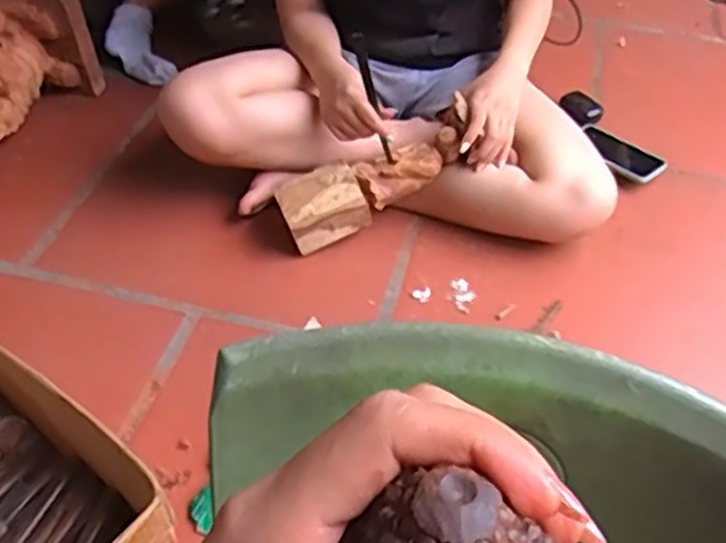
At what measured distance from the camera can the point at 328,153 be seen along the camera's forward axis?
3.567 ft

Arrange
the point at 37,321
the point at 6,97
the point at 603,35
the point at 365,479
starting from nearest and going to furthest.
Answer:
the point at 365,479 → the point at 37,321 → the point at 6,97 → the point at 603,35

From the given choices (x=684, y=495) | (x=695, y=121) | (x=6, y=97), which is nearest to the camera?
(x=684, y=495)

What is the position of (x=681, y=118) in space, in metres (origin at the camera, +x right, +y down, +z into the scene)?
(0.552, -0.265, 1.337)

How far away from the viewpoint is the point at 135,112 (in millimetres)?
1287

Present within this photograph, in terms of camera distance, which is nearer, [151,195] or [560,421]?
[560,421]

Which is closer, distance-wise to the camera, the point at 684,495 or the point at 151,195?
the point at 684,495

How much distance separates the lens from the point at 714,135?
1.300m

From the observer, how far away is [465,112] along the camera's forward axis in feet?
3.424

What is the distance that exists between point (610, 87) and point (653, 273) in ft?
1.518

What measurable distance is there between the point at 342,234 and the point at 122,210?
33.5 centimetres

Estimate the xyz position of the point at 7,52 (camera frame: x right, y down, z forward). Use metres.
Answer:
(-0.530, -0.327, 1.154)

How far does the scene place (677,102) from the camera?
1.373m

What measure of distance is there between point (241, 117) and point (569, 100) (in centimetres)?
60.7

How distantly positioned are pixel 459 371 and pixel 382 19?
0.848 metres

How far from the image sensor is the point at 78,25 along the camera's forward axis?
1213mm

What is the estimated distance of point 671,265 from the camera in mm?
1083

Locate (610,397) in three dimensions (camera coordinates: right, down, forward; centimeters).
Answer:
(11.4, 5.8, 35.5)

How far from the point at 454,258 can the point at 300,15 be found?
41.7 cm

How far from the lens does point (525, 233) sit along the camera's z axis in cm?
107.1

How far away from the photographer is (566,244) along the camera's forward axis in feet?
3.593

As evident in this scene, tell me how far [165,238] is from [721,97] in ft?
3.288

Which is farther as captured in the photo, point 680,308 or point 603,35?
point 603,35
